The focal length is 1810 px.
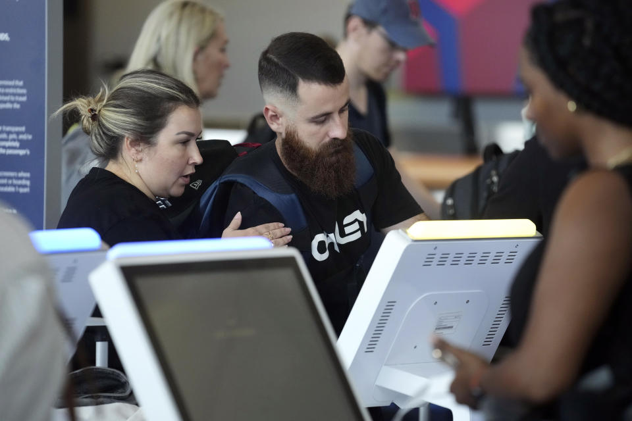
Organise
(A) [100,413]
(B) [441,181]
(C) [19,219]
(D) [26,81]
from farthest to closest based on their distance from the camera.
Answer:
(B) [441,181] > (D) [26,81] > (A) [100,413] > (C) [19,219]

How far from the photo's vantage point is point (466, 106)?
2048 cm

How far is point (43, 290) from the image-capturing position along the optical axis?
7.07 ft

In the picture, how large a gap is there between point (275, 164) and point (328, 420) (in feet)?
6.73

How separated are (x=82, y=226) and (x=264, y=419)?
1.92 meters

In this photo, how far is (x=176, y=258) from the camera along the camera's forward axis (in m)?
2.77

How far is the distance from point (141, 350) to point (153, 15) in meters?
4.67

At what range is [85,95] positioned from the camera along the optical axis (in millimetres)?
5559

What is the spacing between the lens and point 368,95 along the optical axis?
315 inches

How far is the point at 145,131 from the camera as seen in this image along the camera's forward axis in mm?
4992

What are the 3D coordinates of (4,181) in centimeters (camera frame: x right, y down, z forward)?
(-102, -9, 591)

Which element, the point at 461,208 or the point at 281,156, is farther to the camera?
the point at 461,208

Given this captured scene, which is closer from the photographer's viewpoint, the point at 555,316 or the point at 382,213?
the point at 555,316

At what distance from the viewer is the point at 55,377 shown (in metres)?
2.21

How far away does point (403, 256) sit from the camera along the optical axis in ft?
10.9

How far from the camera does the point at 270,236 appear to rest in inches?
175

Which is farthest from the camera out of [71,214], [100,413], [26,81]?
[26,81]

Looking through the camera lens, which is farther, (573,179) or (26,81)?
(26,81)

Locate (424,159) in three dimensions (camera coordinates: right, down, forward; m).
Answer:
(1.12, -0.53, 18.67)

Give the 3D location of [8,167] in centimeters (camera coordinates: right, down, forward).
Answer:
(-100, -14, 588)

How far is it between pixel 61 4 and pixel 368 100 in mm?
2472

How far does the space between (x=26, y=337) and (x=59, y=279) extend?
837 millimetres

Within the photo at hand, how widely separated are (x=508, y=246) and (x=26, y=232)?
1497mm
